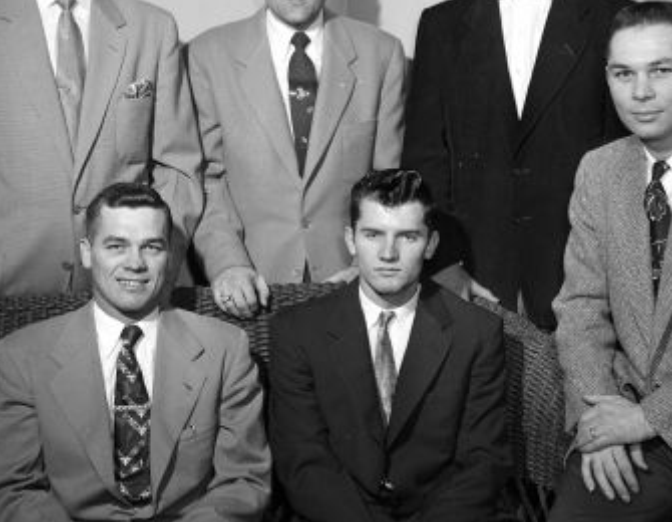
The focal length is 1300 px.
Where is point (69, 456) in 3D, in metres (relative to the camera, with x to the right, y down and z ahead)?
(-0.57, 0.42, 2.83)

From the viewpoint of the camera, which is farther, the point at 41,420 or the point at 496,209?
the point at 496,209

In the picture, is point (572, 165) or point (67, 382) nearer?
point (67, 382)

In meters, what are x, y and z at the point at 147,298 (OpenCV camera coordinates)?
(-0.41, 0.08, 2.90)

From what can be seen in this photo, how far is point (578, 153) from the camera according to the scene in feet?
11.4

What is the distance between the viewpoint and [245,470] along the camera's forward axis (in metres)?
2.90

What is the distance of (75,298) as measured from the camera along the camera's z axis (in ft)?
10.1

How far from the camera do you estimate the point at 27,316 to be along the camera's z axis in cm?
305

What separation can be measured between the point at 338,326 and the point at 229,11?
1.74 metres

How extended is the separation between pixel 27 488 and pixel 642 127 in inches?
61.2

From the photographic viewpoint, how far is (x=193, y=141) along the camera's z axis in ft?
11.6

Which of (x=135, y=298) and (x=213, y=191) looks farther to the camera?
(x=213, y=191)

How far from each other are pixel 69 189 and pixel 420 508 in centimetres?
121

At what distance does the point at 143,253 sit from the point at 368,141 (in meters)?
1.03

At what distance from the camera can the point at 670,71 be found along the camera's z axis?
9.29ft

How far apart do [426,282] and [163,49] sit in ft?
3.17

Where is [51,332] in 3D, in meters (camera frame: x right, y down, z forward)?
(-0.63, 0.16, 2.91)

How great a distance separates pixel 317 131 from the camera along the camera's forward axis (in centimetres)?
362

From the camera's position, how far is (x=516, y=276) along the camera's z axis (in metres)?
3.59

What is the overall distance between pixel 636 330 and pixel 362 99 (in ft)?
3.81

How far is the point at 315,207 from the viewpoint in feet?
11.9
